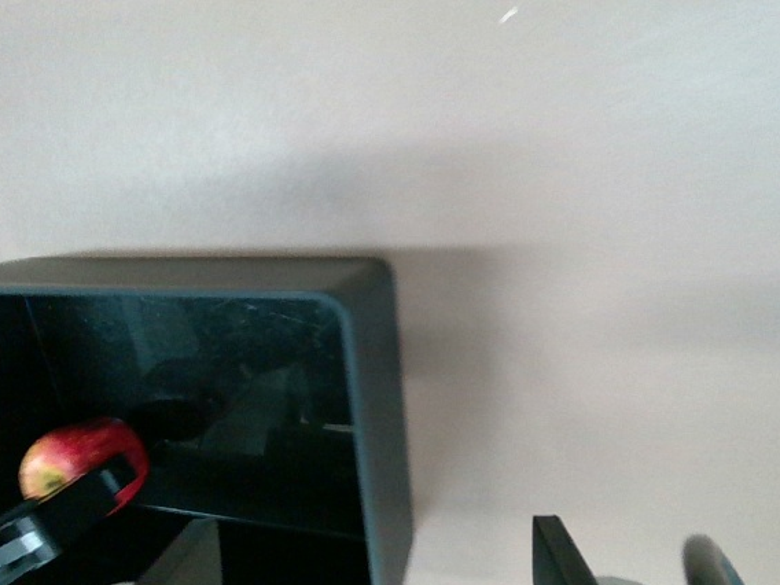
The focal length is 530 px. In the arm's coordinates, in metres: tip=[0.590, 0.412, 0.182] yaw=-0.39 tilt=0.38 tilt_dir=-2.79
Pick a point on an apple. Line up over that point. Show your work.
Apple: at (78, 452)
Going straight down, the gripper lands at: (474, 325)
Gap right in the picture ≈ -0.253 m
Gap up in the picture ≈ -0.089 m
Picture right, in the arm's axes = (cos(yaw), sin(yaw)) = (cos(-0.39), sin(-0.39)) = (0.925, -0.380)
Picture up, in the arm's axes = (-sin(yaw), cos(yaw)) = (0.380, 0.925)
Move = gap right × picture right + gap up × picture up = -0.253 × (0.925, -0.380) + (-0.089) × (0.380, 0.925) = (-0.268, 0.014) m
New position = tip + move = (0.590, 0.412) + (-0.268, 0.014) = (0.322, 0.426) m
Length of the move = √((-0.268)² + 0.014²) = 0.268 m
Already lined up (within 0.02 m)? 0.268 ≥ 0.02, so no
